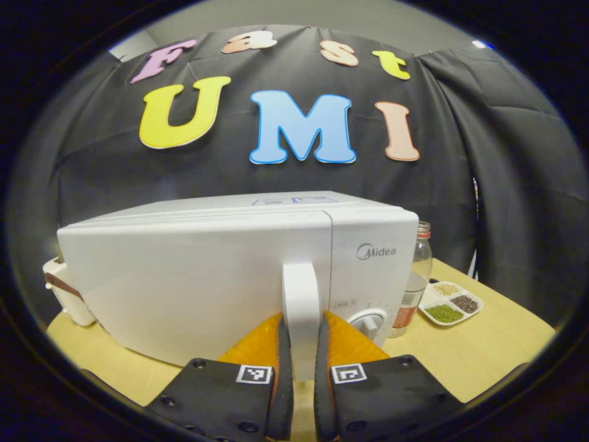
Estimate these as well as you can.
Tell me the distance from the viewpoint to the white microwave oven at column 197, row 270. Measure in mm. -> around 134 mm
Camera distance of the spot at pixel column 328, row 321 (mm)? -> around 120 mm
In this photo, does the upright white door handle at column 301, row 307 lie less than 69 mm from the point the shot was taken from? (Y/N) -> N
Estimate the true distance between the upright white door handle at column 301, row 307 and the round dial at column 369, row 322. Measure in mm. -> around 96 mm
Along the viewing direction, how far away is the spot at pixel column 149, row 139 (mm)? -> around 480 mm
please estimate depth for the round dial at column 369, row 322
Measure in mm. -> around 157 mm
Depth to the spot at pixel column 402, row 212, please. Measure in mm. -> around 151 mm
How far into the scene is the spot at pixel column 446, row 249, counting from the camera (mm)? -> around 701 mm
